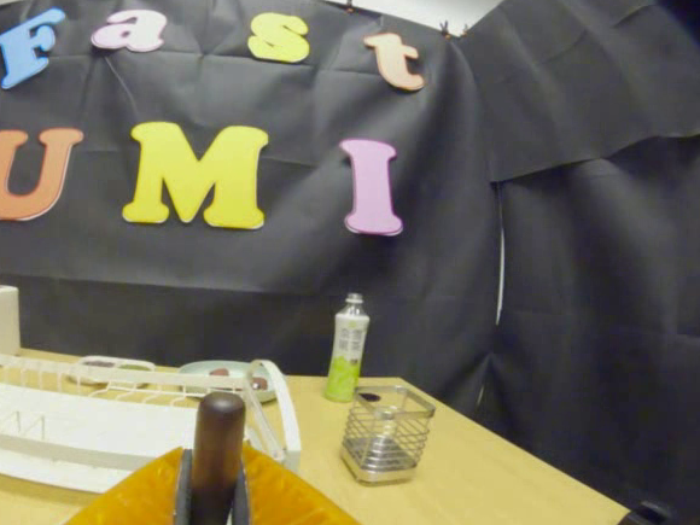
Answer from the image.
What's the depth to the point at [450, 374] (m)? Looks like 1.062 meters.
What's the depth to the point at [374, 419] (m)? Looks like 0.366 meters.
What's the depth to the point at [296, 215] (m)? Looks like 0.960 meters.
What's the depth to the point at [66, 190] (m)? Looks like 0.742 meters.
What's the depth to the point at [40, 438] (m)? Looks like 0.261 meters.
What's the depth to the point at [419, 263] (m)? Looks like 1.067 meters.
